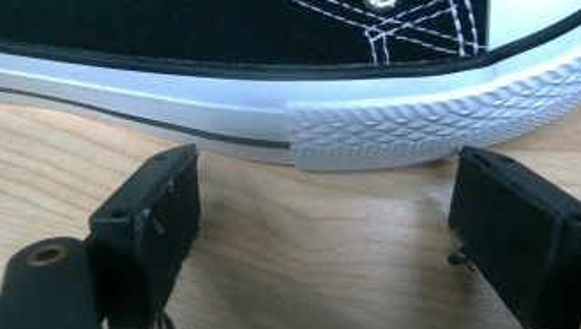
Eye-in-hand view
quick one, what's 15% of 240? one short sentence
15% of 240 is 36.
Say the depth of the spot at pixel (x=331, y=287).
9.9 cm.
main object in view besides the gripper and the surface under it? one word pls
Sneaker
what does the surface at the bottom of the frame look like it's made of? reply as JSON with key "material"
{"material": "wood"}
Can you tell how far the black-and-white sneaker located at (x=267, y=50) is from the camera?
8.9 cm.
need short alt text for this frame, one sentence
Two dark gripper fingers point toward the white rubber side of a black canvas shoe on a light wood-grain surface.
